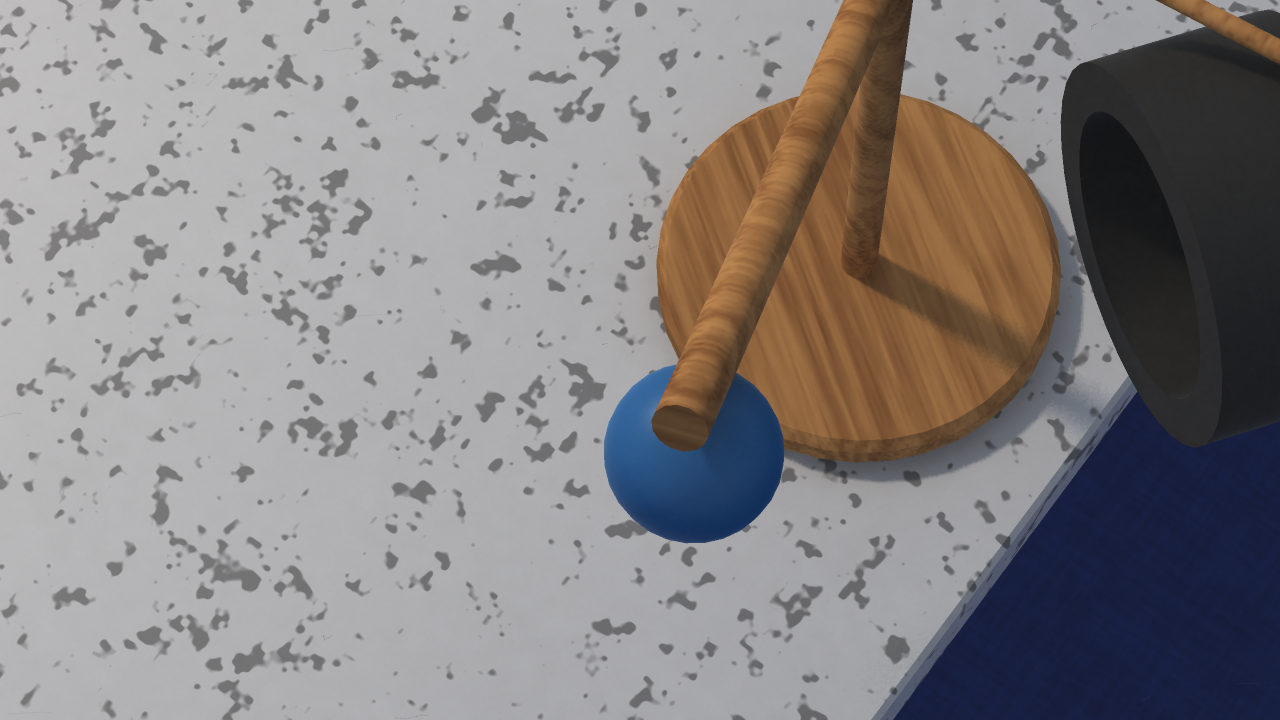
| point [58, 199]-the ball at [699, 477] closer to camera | ball at [699, 477] |
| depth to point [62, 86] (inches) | 38.4 |
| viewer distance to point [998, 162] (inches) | 37.1 |
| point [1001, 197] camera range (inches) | 36.9 |
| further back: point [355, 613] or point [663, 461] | point [355, 613] |
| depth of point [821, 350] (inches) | 36.1 |
